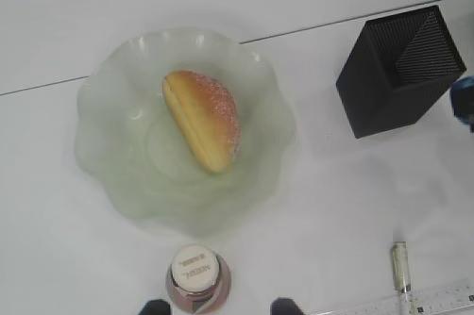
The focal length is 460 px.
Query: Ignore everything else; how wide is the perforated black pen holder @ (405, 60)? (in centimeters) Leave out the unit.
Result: 12.5
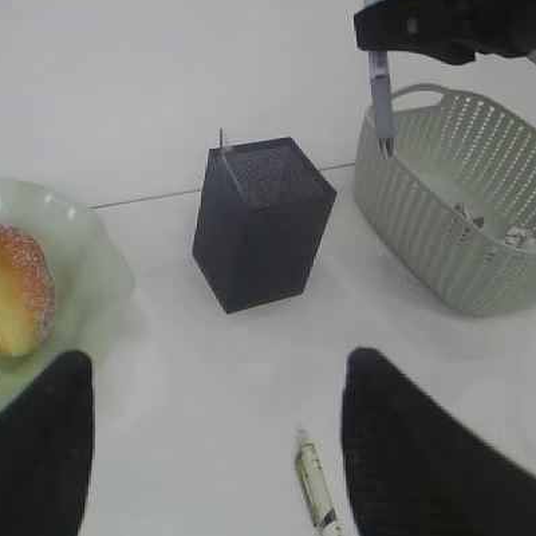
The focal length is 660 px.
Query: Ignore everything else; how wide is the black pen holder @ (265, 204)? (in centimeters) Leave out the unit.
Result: 9.5
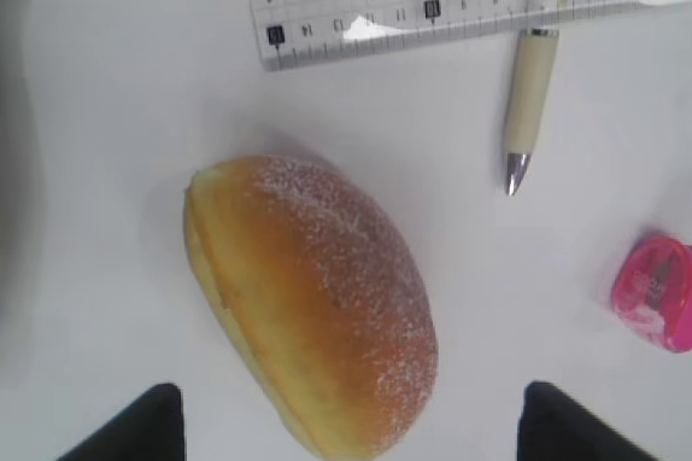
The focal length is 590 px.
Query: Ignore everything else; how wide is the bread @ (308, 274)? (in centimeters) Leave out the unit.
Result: 5.9
